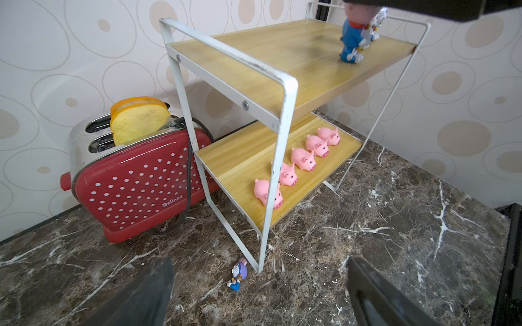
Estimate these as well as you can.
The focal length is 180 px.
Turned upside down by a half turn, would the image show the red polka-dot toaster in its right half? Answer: Yes
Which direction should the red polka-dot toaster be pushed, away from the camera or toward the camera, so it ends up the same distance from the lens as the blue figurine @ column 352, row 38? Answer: Toward the camera
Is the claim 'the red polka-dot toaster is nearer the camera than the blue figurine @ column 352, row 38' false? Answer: Yes
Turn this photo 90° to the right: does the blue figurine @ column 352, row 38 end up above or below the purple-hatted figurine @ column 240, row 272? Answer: Below
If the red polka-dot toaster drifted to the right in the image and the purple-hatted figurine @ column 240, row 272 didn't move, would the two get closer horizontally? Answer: Yes
